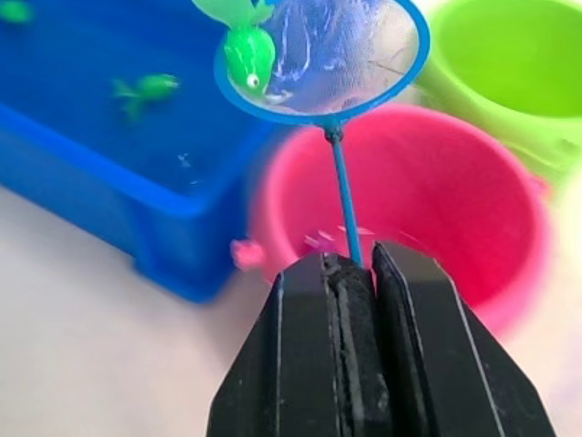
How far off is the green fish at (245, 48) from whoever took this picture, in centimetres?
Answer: 20.3 cm.
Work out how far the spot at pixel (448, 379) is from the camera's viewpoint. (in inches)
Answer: 2.3 in.
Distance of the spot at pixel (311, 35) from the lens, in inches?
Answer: 7.9 in.
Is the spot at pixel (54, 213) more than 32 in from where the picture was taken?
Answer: Nope.
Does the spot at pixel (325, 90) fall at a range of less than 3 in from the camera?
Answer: Nope.
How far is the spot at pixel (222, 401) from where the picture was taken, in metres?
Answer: 0.062 m.
